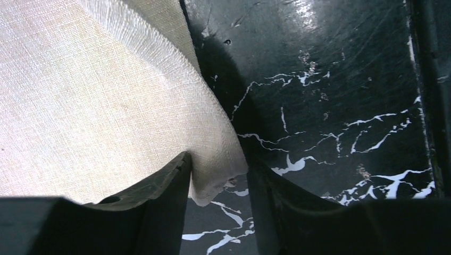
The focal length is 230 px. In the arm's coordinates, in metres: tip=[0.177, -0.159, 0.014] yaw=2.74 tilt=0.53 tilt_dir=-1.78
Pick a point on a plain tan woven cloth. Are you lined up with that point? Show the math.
Plain tan woven cloth: pixel (110, 106)
Spot straight below the gripper: (217, 156)
Gap right in the picture ≈ -0.070 m
Gap up in the picture ≈ 0.031 m
Picture right, in the arm's axes = (cos(yaw), sin(yaw)) = (cos(2.74), sin(2.74)) = (-0.920, 0.391)
Picture up, in the arm's axes = (-sin(yaw), cos(yaw)) = (-0.391, -0.920)
Move = gap right × picture right + gap up × picture up = -0.070 × (-0.920, 0.391) + 0.031 × (-0.391, -0.920) = (0.052, -0.056) m
Goal = tip + move = (0.177, -0.159) + (0.052, -0.056) = (0.229, -0.215) m
Distance to move = √(0.052² + (-0.056)²) = 0.076 m
Lined up (within 0.02 m)? 0.076 ≥ 0.02, so no
